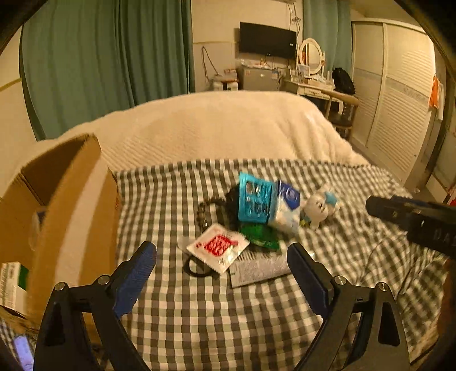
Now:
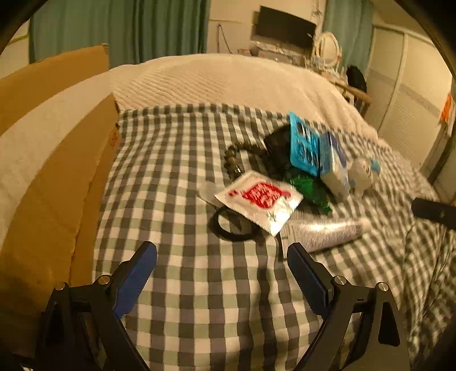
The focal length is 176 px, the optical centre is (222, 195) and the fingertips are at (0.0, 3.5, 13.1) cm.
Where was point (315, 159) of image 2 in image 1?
[265, 208]
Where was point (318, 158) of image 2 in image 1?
[268, 206]
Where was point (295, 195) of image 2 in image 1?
[242, 243]
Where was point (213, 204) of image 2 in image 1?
[186, 253]
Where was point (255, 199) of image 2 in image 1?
[211, 249]
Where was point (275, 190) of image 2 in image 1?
[227, 241]
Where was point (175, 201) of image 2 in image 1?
[162, 251]
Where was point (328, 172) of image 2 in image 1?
[272, 220]
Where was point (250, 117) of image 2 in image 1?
[219, 171]
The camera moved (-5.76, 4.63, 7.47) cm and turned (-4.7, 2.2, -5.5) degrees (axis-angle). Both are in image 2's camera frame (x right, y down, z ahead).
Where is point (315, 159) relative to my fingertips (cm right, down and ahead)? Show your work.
In image 1: (265, 208)
Lens distortion: too large to triangulate
Estimated depth ≈ 17.4 cm
Right of the camera ≈ 10.3 cm
Down from the camera ≈ -4.0 cm
Offset = (right, down, depth) - fingertips = (10.3, -4.0, 17.4) - (0.0, 3.5, 13.1) = (10.3, -7.5, 4.3) cm
Between the fingers? no
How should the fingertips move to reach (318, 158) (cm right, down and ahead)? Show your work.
In image 1: (268, 206)
Lens distortion: too large to triangulate
Estimated depth ≈ 17.7 cm
Right of the camera ≈ 11.0 cm
Down from the camera ≈ -4.2 cm
Offset = (right, down, depth) - fingertips = (11.0, -4.2, 17.7) - (0.0, 3.5, 13.1) = (11.0, -7.7, 4.6) cm
Between the fingers? no
